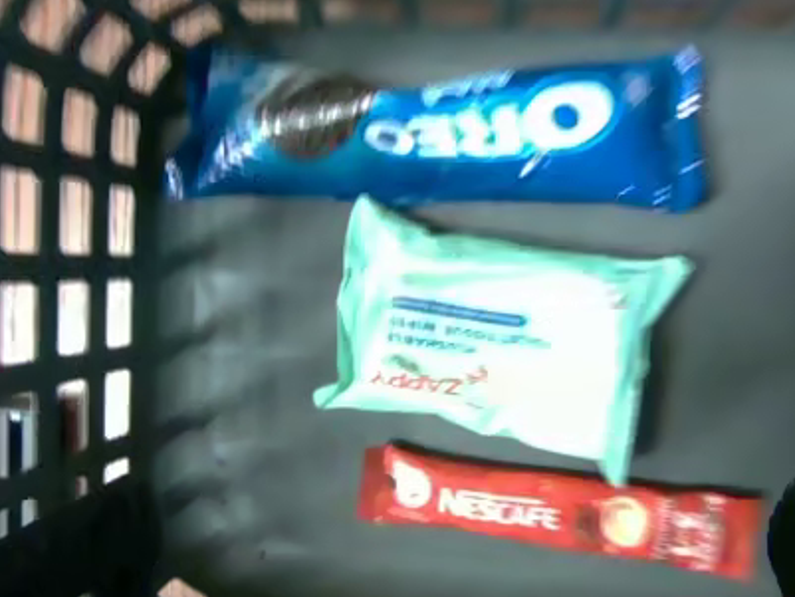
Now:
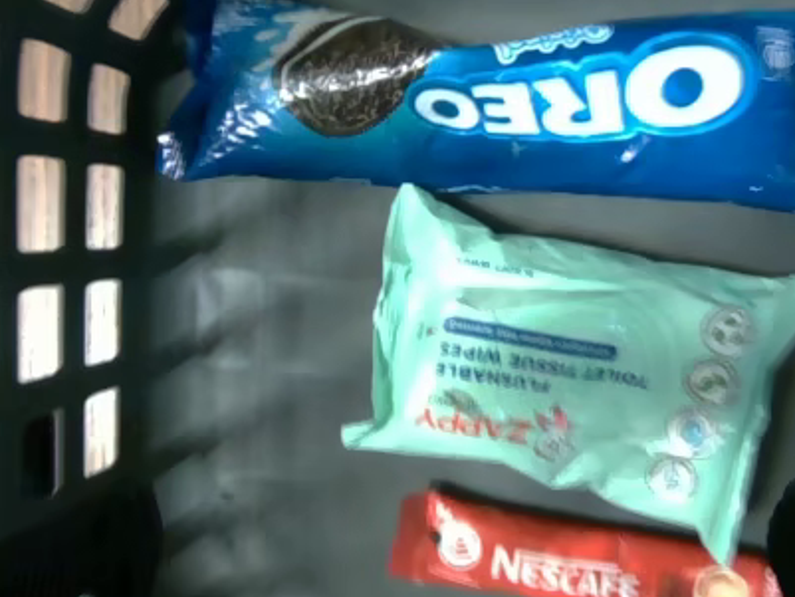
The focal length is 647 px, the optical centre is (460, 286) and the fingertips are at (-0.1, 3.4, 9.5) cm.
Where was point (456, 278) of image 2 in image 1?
[402, 267]
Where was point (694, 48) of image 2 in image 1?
[572, 88]
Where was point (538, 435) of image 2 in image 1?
[467, 388]
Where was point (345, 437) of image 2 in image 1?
[317, 398]
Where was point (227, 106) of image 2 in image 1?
[219, 141]
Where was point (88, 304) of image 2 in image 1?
[109, 297]
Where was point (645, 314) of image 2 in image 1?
[548, 290]
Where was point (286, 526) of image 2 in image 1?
[270, 483]
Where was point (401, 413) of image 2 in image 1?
[360, 376]
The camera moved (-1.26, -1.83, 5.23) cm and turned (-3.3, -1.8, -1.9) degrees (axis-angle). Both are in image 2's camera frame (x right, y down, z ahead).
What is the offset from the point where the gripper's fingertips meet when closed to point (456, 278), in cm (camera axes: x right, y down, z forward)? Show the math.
Same point in image 1: (402, 267)
Lens distortion: small
Without the rotation = (402, 267) rotated by (3.3, 1.8, 1.9) degrees = (424, 228)
Disparity in y = 228 - 278 = -50 px
Pixels from centre = 228 - 286 = -58 px
Depth = (focal length × move down - pixels from centre × move ahead) / disparity = (647 × (-1.83) - (-58) × 5.23) / (-50) = (-1184.01 - (-303.34)) / (-50) = -880.67 / (-50) = 17.6 cm
Right of the camera = (x - centre x) × depth / focal length = (456 - 460) × 17.6 / 647 = -0.1 cm
Down from the camera = (y - centre y) × depth / focal length = (278 - 286) × 17.6 / 647 = -0.2 cm
From the fingertips = (right, down, depth) - fingertips = (-0.1, -0.2, 17.6) - (-0.1, 3.4, 9.5) = (0.0, -3.6, 8.1) cm
Is that point where the fingertips would close? no
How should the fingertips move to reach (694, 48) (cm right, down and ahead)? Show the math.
Same point in image 1: (572, 88)
Lens distortion: small
Without the rotation = (572, 88) rotated by (3.3, 1.8, 1.9) degrees = (603, 49)
Disparity in x = 603 - 694 = -91 px
Pixels from centre = 603 - 460 = 143 px
Depth = (focal length × move right - pixels from centre × move ahead) / disparity = (647 × (-1.26) - 143 × 5.23) / (-91) = (-815.22 - 747.89) / (-91) = -1563.11 / (-91) = 17.2 cm
Right of the camera = (x - centre x) × depth / focal length = (694 - 460) × 17.2 / 647 = 6.2 cm
Down from the camera = (y - centre y) × depth / focal length = (48 - 286) × 17.2 / 647 = -6.3 cm
From the fingertips = (right, down, depth) - fingertips = (6.2, -6.3, 17.2) - (-0.1, 3.4, 9.5) = (6.3, -9.7, 7.7) cm
Is that point where the fingertips would close? no
